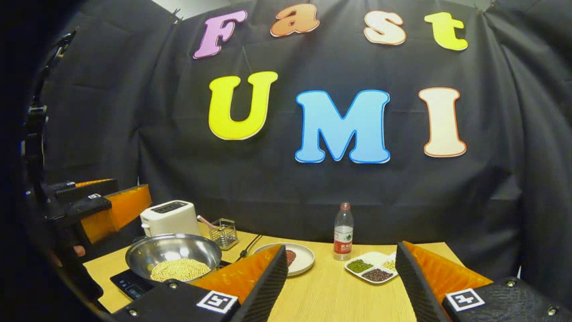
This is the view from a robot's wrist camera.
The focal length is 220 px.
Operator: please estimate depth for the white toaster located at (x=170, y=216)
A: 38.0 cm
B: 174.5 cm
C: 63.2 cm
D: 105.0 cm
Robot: C
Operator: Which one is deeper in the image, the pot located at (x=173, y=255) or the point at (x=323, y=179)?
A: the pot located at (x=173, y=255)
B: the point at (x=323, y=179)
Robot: B
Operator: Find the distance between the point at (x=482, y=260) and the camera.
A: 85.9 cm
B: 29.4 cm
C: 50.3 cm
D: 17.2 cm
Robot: C
